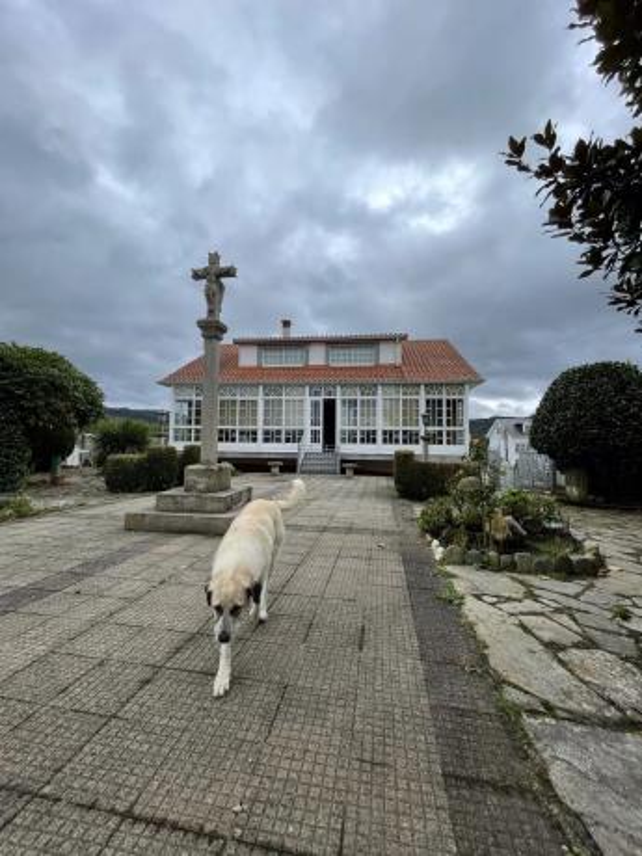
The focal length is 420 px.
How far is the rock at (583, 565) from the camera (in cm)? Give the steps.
Edges: (571, 565), (599, 566)
Physical size ≈ 34.6 cm
Size in the image = √((599 - 571)² + (566 - 565)²) = 28 px
Distance from the camera = focal length × physical size / size in the image = 420 × 34.6 / 28 = 519.0 cm
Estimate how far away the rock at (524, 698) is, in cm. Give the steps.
Edges: (502, 691), (545, 711)
Physical size ≈ 29.0 cm
Size in the image = √((545 - 502)² + (711 - 691)²) = 47 px
Distance from the camera = focal length × physical size / size in the image = 420 × 29.0 / 47 = 259.1 cm
